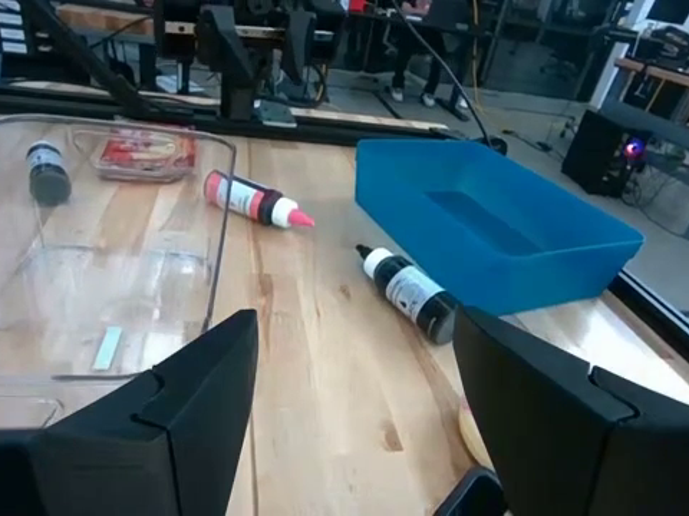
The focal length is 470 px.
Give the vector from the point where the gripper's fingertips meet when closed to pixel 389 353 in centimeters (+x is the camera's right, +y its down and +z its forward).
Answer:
(2.7, 5.2, 23.2)

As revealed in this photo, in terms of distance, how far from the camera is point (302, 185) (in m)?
0.567

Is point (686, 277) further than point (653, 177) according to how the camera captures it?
No

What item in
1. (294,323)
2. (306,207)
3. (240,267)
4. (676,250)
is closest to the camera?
(294,323)

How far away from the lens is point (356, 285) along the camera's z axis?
0.405m

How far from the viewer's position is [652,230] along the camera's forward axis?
2968 mm

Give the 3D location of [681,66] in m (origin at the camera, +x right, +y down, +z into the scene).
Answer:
(2.357, -1.344, 3.326)

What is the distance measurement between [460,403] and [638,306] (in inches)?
9.56

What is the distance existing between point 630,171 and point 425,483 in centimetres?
362.4

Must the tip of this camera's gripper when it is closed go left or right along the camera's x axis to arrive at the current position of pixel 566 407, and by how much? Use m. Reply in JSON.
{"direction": "right", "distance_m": 0.026}

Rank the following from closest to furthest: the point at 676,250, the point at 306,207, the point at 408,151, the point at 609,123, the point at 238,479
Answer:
the point at 238,479 → the point at 306,207 → the point at 408,151 → the point at 676,250 → the point at 609,123

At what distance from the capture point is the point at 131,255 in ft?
1.253

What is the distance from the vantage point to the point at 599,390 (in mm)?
68

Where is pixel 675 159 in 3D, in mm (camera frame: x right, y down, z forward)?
(2273, -677, 3270)

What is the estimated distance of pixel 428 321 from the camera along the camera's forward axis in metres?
0.350

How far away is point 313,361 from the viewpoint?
12.57 inches

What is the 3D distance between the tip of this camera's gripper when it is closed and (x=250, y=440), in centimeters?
18.1

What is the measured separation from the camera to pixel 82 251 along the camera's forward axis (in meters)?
0.375

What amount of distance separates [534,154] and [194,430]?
4136 millimetres

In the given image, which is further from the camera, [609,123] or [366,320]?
[609,123]

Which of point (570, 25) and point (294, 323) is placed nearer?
point (294, 323)

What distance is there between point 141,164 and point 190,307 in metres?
0.251

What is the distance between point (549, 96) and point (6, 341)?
5.192 meters

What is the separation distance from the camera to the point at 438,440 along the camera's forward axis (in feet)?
0.928

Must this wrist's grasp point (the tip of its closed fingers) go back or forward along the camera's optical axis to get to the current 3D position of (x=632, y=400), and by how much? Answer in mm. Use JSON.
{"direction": "back", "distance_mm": 45}

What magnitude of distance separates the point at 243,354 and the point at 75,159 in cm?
53.3

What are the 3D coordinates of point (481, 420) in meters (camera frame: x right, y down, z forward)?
(0.027, 0.033, 0.094)
